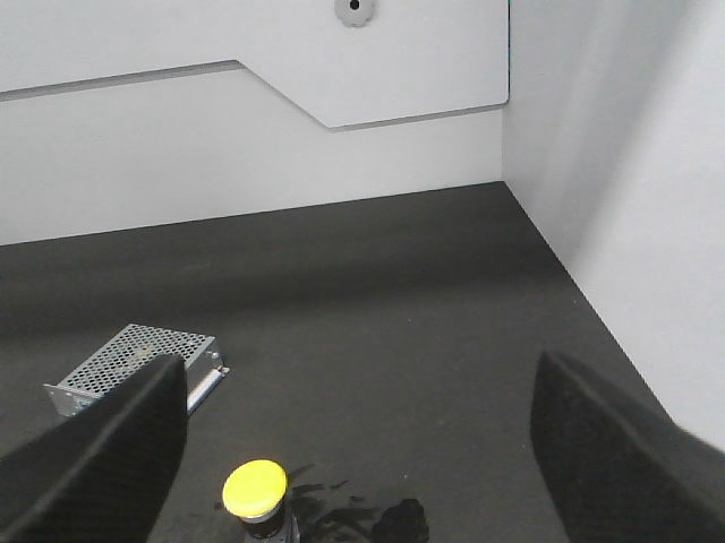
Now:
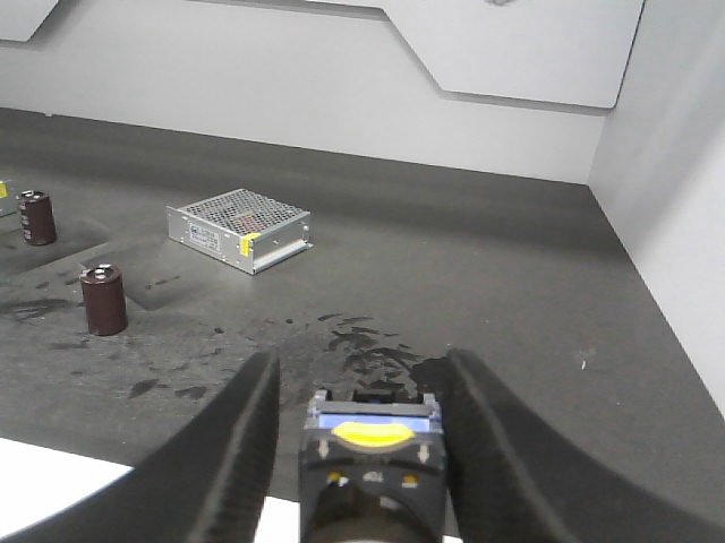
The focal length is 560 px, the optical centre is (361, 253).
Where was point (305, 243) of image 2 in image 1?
[219, 372]
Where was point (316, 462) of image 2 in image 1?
moved
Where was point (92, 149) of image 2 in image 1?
out of view
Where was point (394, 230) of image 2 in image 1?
[316, 312]
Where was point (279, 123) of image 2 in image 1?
[163, 203]
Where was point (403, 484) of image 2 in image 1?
out of view
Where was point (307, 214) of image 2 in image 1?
[212, 339]
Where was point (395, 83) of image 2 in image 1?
[275, 130]
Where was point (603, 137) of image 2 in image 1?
[503, 131]
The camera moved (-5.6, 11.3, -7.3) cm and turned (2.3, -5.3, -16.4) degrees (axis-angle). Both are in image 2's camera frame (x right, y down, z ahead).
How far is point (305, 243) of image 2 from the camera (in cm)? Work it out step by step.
Same point in image 1: (219, 372)
Lens distortion: small
With the camera's turn undone = (219, 372) rotated by (-2.3, 5.3, 16.4) degrees = (241, 355)
Parallax in y = 355 − 243 = 112 px
Pixels from centre = 355 − 253 = 102 px
Depth = (focal length × move down − pixels from centre × move ahead) / parallax = (560 × 11.3 − 102 × (-7.3)) / 112 = (6328 − (-744.6)) / 112 = 7072.6 / 112 = 63.1 cm
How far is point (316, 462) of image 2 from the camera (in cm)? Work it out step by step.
Same point in image 1: it moved, so can't triangulate
Estimated depth ≈ 10.2 cm
